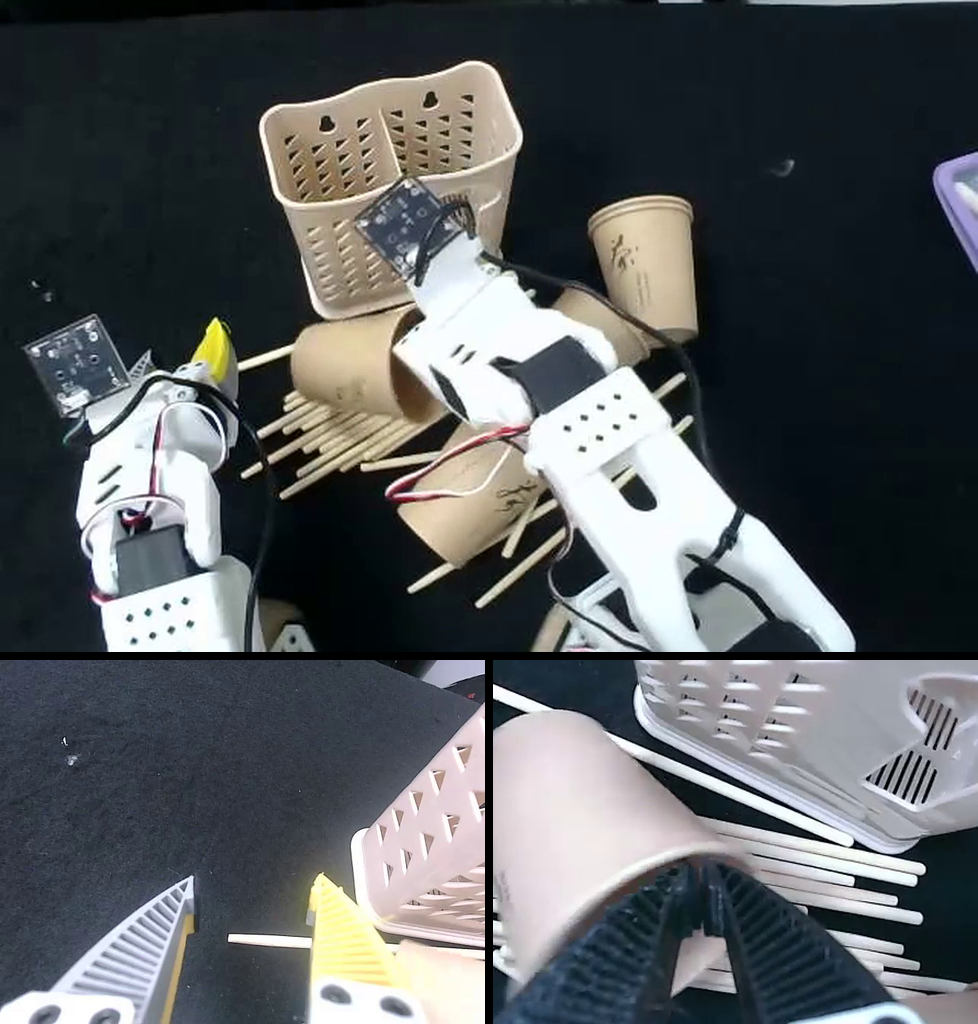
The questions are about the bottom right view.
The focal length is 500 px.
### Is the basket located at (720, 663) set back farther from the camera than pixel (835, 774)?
No

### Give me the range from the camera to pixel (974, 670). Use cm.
9.1 cm

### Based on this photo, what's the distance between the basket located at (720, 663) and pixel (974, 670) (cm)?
7.1 cm

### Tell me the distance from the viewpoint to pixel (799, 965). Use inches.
3.8 in

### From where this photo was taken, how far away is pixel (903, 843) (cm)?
21.6 cm

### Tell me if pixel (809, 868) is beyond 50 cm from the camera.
No

